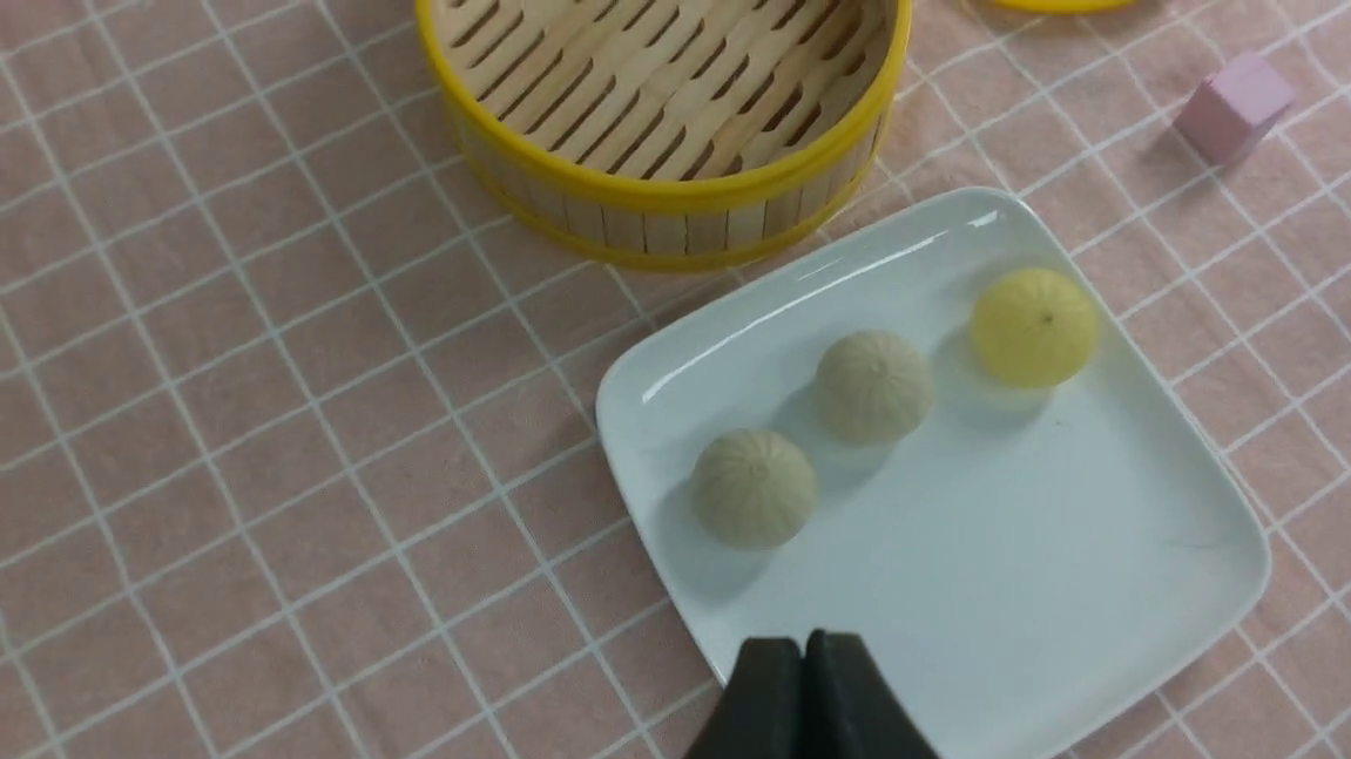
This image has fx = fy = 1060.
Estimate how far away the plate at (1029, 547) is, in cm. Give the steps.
Actual size ≈ 23.9 cm
Opposite edges: (771, 273), (1081, 737)
Size in the image = √((1081 - 771)² + (737 - 273)²) = 558 px
Distance from the camera = focal length × actual size / size in the image = 1060 × 23.9 / 558 = 45.4 cm
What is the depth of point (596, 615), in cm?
44.4
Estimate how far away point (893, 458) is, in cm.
47.2
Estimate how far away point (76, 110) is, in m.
0.51
